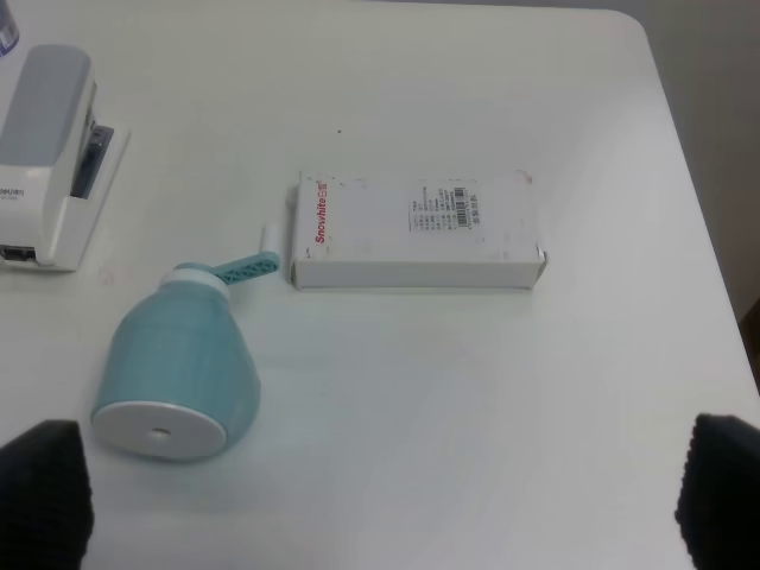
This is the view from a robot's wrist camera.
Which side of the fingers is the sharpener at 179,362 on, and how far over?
That's 92 mm to the left.
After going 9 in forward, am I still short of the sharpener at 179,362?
Nope.
